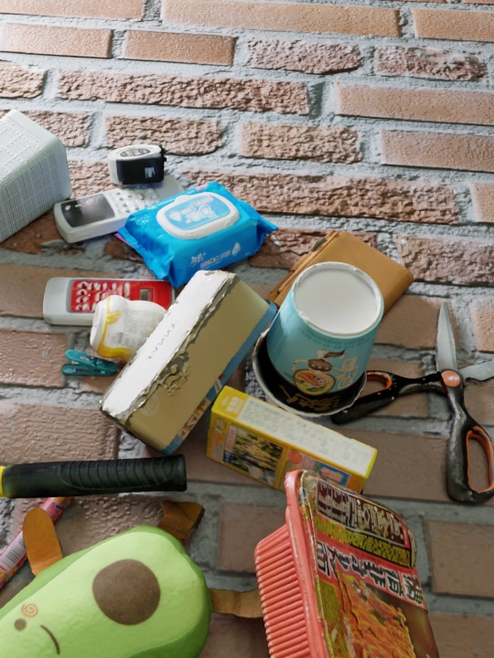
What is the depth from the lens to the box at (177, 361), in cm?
75.6
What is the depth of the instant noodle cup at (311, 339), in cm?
75.5
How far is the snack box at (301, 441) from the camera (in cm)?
72.9
